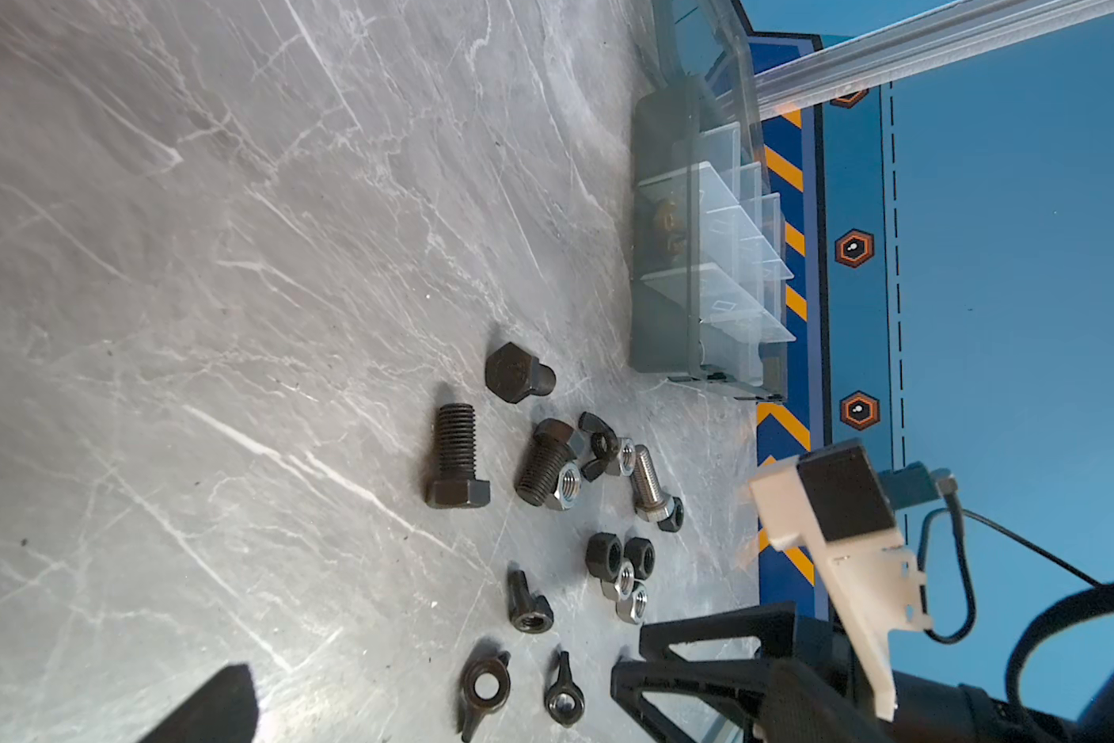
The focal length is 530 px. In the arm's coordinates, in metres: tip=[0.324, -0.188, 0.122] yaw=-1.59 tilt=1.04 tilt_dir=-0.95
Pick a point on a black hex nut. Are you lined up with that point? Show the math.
Black hex nut: at (518, 378)
Spot straight below the gripper: (227, 590)
Offset right in the picture: about 0.120 m
Offset up in the picture: about 0.066 m
Picture right, in the arm's axes = (cos(yaw), sin(yaw)) = (cos(-1.59), sin(-1.59)) = (-0.019, -1.000)
Picture up, in the arm's axes = (-sin(yaw), cos(yaw)) = (1.000, -0.019)
Move = offset right * picture right + offset up * picture up = 0.120 * (-0.019, -1.000) + 0.066 * (1.000, -0.019) = (0.064, -0.121) m
Target = tip + move = (0.324, -0.188) + (0.064, -0.121) = (0.388, -0.309) m
Length of the move = sqrt(0.064^2 + (-0.121)^2) = 0.137 m
Lined up (within 0.02 m)? 0.137 >= 0.02, so no
